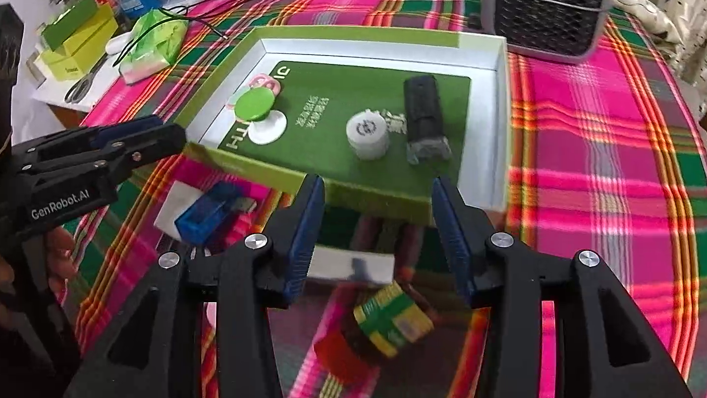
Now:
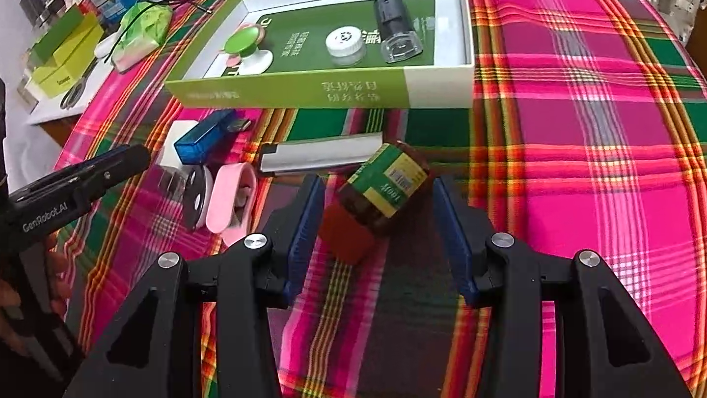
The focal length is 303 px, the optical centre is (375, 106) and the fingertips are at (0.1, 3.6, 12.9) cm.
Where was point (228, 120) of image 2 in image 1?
[232, 198]
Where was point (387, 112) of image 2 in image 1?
[402, 229]
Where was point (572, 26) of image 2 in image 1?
[608, 136]
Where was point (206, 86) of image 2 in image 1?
[211, 154]
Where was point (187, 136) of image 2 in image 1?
[187, 214]
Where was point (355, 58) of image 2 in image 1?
[376, 154]
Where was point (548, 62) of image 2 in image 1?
[577, 184]
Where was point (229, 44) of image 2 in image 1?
[240, 103]
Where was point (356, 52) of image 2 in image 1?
[378, 148]
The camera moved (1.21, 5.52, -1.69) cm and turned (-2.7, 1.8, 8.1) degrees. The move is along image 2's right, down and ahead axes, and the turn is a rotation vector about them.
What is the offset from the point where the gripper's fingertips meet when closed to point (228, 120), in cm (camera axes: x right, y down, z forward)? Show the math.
Match in image 1: (232, 198)
Lens distortion: too large to triangulate
Estimated depth ≈ 19.0 cm
Right of the camera ≈ -10.2 cm
Down from the camera ≈ 0.9 cm
Offset = (right, down, depth) − fingertips = (-10.2, 0.9, 19.0) − (0.1, 3.6, 12.9) = (-10.3, -2.7, 6.1) cm
If I closed now, would that point be between the fingertips? no
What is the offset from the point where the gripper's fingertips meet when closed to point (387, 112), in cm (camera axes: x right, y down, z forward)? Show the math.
Match in image 1: (402, 229)
Lens distortion: small
Corrected for the turn = (402, 229) rotated by (2.7, -1.8, -8.1) degrees = (408, 208)
Shift in y = 208 − 112 = 96 px
Pixels from centre = 208 − 106 = 102 px
Depth = (focal length × move down − pixels from centre × move ahead) ÷ shift = (303 × 5.52 − 102 × (-1.69)) ÷ 96 = (1672.56 − (-172.38)) ÷ 96 = 1844.94 ÷ 96 = 19.2 cm
Right of the camera = (x − centre x) × depth ÷ focal length = (387 − 375) × 19.2 ÷ 303 = 0.8 cm
Down from the camera = (y − centre y) × depth ÷ focal length = (112 − 106) × 19.2 ÷ 303 = 0.4 cm
Offset = (right, down, depth) − fingertips = (0.8, 0.4, 19.2) − (0.1, 3.6, 12.9) = (0.7, -3.2, 6.3) cm
If I closed now, would that point be between the fingertips? no
